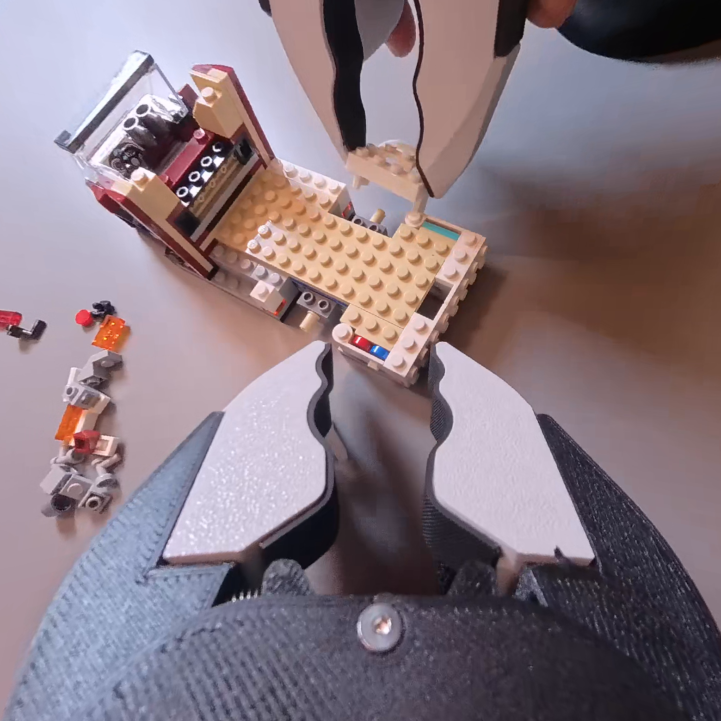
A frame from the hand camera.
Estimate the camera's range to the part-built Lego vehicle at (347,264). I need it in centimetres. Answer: About 15.3cm
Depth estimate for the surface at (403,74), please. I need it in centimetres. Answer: About 20.8cm
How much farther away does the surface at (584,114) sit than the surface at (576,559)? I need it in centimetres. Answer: About 11.8cm
